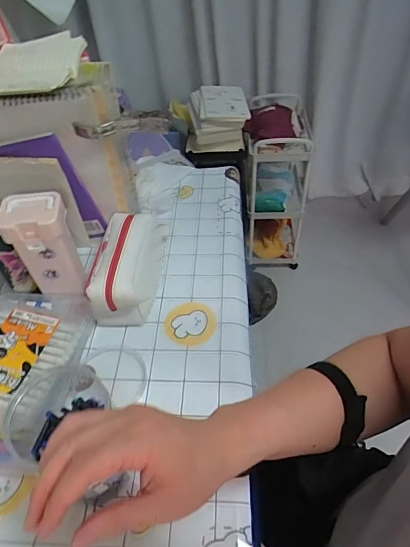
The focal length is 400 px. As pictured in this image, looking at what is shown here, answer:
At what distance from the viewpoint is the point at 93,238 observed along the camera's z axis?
2.421 feet

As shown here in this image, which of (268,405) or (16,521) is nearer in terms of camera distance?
(268,405)

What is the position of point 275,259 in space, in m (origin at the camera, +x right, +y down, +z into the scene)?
(0.308, -0.061, 1.748)

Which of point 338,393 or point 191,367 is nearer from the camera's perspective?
point 338,393

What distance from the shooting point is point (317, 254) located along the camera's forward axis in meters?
1.82

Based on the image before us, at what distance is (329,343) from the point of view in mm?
1868

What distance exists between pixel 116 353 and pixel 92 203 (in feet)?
0.85

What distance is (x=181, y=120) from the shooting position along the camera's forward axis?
1.47m

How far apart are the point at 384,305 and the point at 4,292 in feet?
5.36

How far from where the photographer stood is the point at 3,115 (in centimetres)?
56.6

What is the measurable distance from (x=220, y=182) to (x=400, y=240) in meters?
1.33

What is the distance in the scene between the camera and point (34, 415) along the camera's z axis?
49.5 cm

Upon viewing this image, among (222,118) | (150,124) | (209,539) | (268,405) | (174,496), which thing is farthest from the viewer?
(222,118)

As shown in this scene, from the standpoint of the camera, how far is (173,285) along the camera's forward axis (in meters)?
0.67

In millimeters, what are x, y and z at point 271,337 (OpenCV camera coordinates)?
(308, 295, 1836)

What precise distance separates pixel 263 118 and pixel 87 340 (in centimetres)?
113.3

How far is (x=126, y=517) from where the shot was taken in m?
0.28

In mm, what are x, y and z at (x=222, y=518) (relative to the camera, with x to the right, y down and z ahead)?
(20, 271, 440)

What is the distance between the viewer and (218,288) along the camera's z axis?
67.3 cm

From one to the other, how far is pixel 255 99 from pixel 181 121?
32.0 cm

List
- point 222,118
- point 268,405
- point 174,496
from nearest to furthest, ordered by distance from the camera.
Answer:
1. point 174,496
2. point 268,405
3. point 222,118

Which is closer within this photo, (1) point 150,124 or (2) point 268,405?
(2) point 268,405

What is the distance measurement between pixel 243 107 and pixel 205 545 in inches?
49.25
